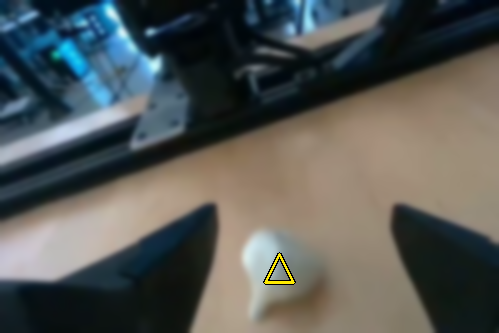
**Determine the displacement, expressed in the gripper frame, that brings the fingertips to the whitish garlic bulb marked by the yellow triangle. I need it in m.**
left by 0.011 m; down by 0.025 m; forward by 0.006 m

